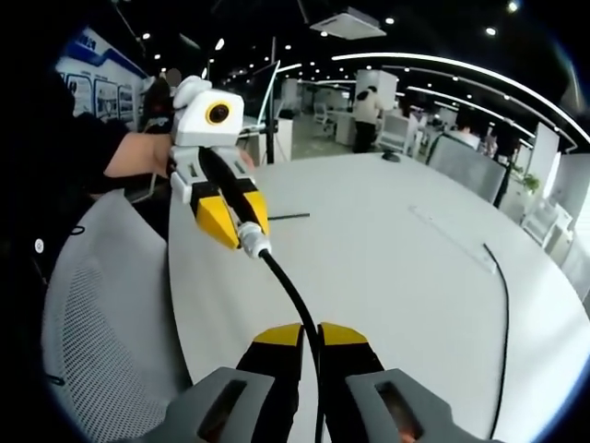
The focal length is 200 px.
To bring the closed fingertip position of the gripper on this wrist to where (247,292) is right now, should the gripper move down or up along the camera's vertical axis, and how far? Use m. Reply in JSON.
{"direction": "down", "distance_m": 0.030}

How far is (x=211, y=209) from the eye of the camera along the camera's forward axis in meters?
0.149

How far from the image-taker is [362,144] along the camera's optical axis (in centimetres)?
322.3

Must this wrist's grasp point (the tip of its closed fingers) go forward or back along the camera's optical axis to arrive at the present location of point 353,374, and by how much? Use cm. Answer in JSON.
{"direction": "back", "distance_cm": 6.9}

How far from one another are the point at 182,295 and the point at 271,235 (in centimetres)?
19.7

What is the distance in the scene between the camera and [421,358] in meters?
0.180

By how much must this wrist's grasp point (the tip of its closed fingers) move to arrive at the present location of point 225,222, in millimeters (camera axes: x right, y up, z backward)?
(-67, 67, -25)

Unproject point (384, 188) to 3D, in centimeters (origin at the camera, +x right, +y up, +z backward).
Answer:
(26.1, 12.9, -57.6)

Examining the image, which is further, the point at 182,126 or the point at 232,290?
the point at 232,290

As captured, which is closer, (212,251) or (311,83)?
(212,251)

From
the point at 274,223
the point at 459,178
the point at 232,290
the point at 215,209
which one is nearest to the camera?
the point at 215,209

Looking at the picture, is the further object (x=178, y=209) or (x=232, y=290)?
(x=178, y=209)

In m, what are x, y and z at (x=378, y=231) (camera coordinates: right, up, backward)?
(0.161, -0.005, -0.397)

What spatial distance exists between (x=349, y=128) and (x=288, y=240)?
3999mm

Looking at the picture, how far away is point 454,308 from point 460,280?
0.080 m

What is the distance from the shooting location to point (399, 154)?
1.007 metres

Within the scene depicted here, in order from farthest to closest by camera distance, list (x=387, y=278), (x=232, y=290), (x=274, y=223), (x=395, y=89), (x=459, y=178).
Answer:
(x=395, y=89) > (x=459, y=178) > (x=274, y=223) > (x=387, y=278) > (x=232, y=290)

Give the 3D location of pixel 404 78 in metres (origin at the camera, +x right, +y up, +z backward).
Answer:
(3.125, 4.642, -4.082)

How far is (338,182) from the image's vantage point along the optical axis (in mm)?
582

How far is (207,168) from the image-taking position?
0.639 ft

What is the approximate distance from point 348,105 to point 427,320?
575.1 cm

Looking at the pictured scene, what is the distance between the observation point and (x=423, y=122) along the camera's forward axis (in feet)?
8.854

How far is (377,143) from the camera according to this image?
8.372ft

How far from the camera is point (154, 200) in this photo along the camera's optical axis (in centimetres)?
105.7

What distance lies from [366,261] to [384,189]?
0.341 metres

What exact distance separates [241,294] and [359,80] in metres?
6.523

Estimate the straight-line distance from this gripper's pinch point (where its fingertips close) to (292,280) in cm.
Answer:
16.6
